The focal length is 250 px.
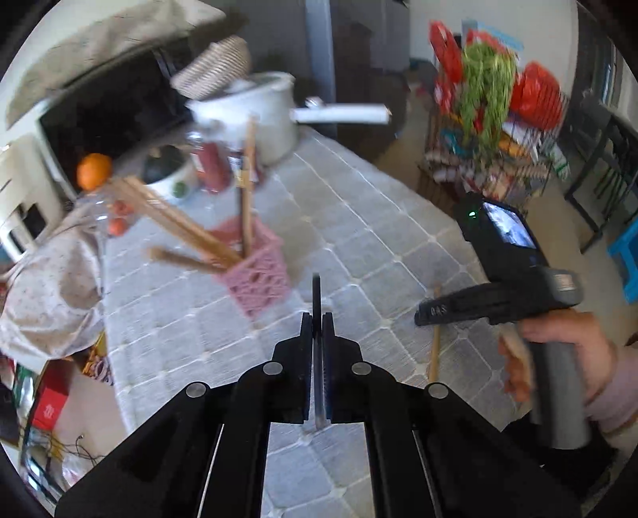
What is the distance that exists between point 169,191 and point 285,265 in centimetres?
29.4

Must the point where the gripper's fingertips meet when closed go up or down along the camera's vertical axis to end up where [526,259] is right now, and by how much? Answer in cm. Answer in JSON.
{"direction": "up", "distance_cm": 3.6}

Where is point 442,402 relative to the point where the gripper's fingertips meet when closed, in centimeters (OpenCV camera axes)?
(3.8, 0.8, -7.2)

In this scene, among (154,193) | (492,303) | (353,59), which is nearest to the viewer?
(492,303)

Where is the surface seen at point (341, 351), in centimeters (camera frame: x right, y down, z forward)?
(0.9, 3.4, 8.8)

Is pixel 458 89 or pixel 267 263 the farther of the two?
pixel 458 89

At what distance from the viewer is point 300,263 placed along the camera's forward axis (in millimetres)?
347

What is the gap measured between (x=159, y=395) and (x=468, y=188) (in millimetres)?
722

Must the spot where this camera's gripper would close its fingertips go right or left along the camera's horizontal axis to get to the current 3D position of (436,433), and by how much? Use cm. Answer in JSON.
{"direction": "right", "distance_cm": 3.2}

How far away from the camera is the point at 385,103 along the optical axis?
86.8cm

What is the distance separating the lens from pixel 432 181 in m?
0.617

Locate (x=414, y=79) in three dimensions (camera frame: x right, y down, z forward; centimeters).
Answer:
(96.6, -183.1, 183.0)

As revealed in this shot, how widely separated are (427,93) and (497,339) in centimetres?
256.4

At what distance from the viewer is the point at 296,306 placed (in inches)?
12.06

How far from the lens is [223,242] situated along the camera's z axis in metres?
0.270

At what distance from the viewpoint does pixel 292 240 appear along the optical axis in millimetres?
375

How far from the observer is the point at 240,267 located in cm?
22.8

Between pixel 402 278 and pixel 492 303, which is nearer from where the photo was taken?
pixel 492 303

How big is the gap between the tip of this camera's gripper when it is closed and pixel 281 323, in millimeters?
174

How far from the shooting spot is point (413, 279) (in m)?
0.313

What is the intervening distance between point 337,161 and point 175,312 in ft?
1.398

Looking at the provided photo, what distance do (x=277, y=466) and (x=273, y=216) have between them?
1.210ft

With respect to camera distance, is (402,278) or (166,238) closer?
(402,278)

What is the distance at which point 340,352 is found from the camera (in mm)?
88

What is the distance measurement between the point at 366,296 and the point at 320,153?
362mm

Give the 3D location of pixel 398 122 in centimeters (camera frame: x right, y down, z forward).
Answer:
(43.8, -75.2, 113.7)

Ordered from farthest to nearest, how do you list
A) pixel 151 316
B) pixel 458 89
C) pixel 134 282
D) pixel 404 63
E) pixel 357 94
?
pixel 404 63
pixel 357 94
pixel 458 89
pixel 134 282
pixel 151 316
